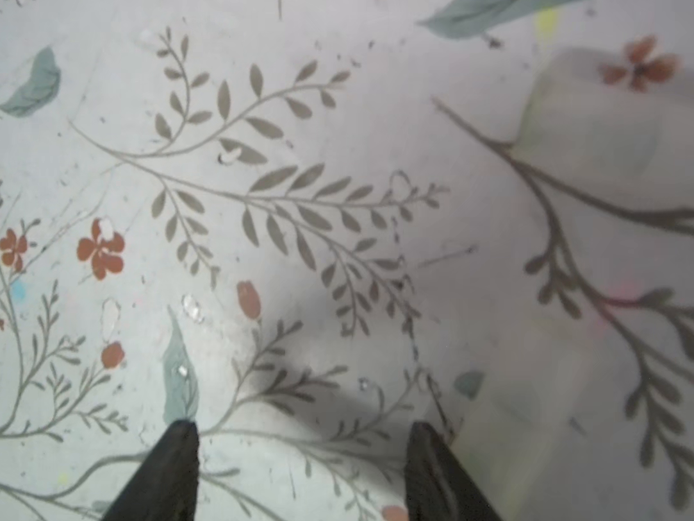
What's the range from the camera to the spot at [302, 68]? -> 9.4 cm
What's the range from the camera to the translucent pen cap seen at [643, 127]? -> 8.2 cm
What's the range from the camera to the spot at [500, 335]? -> 9.7 cm
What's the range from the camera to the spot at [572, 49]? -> 8.2 cm
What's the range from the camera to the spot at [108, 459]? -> 13.2 cm
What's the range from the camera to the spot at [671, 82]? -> 8.0 cm
